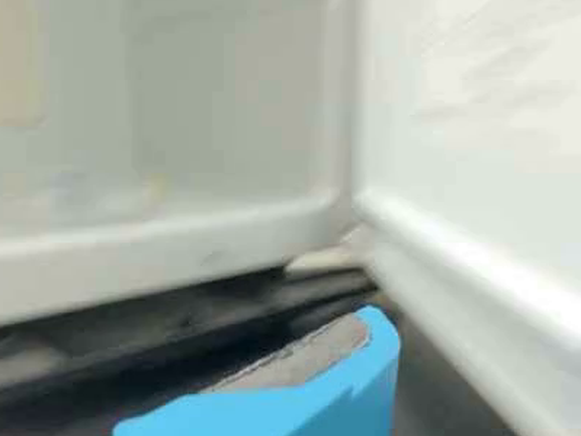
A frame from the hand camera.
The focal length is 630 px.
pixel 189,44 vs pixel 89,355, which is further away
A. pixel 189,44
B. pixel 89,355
A.
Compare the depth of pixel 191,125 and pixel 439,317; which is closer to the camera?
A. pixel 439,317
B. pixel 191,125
A.
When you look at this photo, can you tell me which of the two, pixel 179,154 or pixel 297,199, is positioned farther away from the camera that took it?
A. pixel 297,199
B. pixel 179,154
B.
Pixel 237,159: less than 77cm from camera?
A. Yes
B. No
A.
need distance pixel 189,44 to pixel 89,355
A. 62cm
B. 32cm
B.
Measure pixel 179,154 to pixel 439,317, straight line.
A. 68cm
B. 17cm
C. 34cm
C.
